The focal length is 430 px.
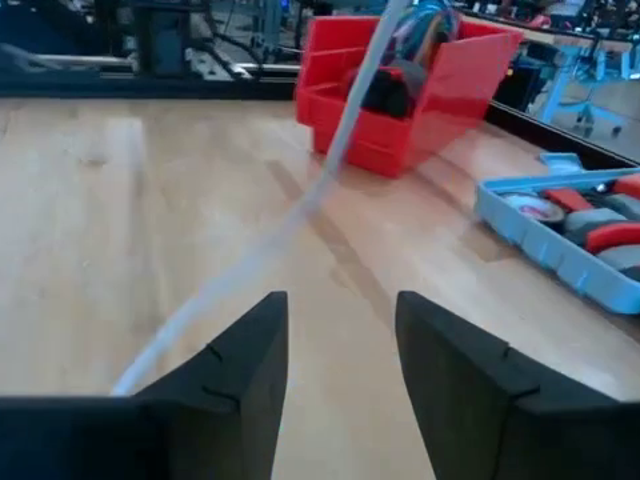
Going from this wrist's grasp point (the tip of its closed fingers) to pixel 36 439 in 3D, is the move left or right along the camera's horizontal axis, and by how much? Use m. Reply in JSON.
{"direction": "left", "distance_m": 0.029}

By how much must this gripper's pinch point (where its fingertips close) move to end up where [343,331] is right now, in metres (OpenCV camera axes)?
(0.003, 0.021, 0.078)

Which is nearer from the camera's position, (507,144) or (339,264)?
(339,264)

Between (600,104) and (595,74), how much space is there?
773mm

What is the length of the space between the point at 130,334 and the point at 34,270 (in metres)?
0.06

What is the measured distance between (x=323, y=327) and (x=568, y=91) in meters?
4.35

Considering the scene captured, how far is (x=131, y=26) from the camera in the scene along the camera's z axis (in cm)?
42.1

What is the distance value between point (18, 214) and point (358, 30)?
28.6cm

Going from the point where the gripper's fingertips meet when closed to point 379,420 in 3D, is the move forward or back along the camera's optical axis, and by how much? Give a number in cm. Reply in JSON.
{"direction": "forward", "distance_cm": 4.3}

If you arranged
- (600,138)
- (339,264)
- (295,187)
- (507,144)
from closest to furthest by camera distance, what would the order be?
(339,264) → (295,187) → (507,144) → (600,138)

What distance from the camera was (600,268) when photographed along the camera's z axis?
0.718 feet

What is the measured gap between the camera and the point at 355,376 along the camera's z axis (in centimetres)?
16.8

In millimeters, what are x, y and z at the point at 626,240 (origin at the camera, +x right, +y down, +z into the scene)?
(180, 0, 260)

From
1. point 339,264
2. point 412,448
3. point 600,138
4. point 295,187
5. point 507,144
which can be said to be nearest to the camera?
point 412,448

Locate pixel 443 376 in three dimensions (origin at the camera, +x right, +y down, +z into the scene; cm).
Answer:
(2.2, 2.4, 7.8)

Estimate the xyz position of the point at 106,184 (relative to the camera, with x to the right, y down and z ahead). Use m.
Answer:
(-0.134, -0.035, 0.265)

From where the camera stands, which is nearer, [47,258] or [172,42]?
[47,258]

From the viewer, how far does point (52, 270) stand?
193 millimetres

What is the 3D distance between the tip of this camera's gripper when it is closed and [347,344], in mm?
76

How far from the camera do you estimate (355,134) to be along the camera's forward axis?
32.1cm

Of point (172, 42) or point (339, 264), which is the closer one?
point (339, 264)

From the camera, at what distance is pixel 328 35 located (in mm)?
333

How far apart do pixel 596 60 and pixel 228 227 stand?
13.339ft

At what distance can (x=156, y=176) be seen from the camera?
0.28 m

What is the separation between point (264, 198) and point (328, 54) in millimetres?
138

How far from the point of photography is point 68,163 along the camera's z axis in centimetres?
28.2

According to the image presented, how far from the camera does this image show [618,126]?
380.0cm
